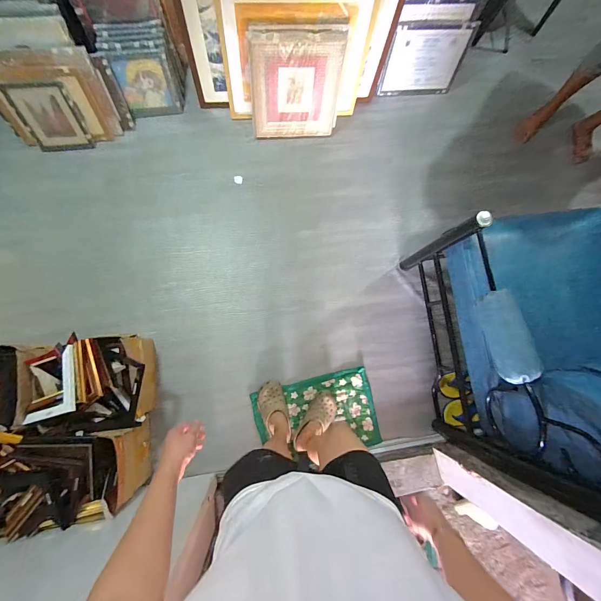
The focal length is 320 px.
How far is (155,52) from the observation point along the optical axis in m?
1.30

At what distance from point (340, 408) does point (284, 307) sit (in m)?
0.50

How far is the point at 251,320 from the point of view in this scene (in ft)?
4.57

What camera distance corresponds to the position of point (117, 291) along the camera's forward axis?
1.36m

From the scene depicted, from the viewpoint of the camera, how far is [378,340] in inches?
59.65

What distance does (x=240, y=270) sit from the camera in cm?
140.5

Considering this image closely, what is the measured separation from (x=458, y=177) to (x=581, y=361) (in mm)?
899

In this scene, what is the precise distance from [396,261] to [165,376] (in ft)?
3.65

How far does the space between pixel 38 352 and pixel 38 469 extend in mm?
355

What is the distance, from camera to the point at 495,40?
1.63m

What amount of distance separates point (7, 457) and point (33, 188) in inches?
42.20

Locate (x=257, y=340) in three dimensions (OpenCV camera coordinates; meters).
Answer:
(-0.187, 0.175, 1.399)

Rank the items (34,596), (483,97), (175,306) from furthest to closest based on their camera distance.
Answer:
(483,97)
(175,306)
(34,596)

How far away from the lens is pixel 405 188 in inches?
58.42

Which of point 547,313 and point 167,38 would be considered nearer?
point 547,313

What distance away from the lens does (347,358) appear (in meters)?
1.39

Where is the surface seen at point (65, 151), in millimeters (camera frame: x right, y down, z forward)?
(-1019, -649, 1393)

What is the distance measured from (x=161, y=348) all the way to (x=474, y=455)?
1277 millimetres

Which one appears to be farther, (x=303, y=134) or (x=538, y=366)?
(x=303, y=134)

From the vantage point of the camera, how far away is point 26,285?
4.402 feet

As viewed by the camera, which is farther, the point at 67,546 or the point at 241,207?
the point at 241,207

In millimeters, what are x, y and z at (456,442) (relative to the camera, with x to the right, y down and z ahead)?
(642, 584, 1317)

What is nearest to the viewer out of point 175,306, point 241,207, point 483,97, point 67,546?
point 67,546
